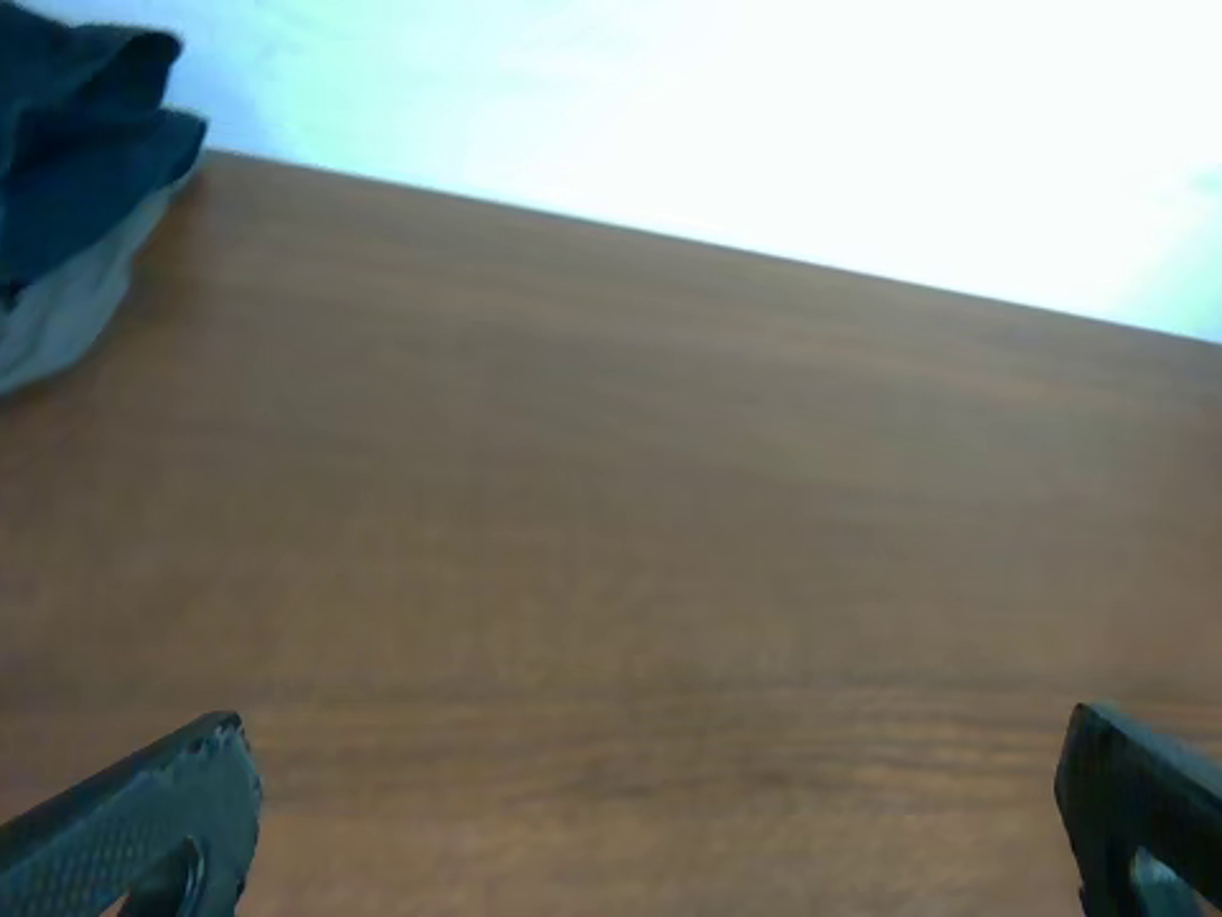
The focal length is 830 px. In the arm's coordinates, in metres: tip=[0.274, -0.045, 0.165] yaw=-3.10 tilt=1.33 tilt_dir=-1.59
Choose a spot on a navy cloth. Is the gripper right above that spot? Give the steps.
Navy cloth: at (14, 138)
Spot straight below the gripper: below the image
Gap right in the image ≈ -0.249 m
Gap up in the image ≈ 0.287 m
Image right, in the arm's axes = (cos(yaw), sin(yaw)) = (cos(-3.10), sin(-3.10)) = (-0.999, -0.042)
Image up, in the arm's axes = (-sin(yaw), cos(yaw)) = (0.042, -0.999)
Move = gap right * image right + gap up * image up = -0.249 * (-0.999, -0.042) + 0.287 * (0.042, -0.999) = (0.261, -0.276) m
New position = tip + move = (0.274, -0.045) + (0.261, -0.276) = (0.535, -0.321) m
Distance to move = sqrt(0.261^2 + (-0.276)^2) = 0.380 m
Lined up (within 0.02 m)? 0.380 >= 0.02, so no
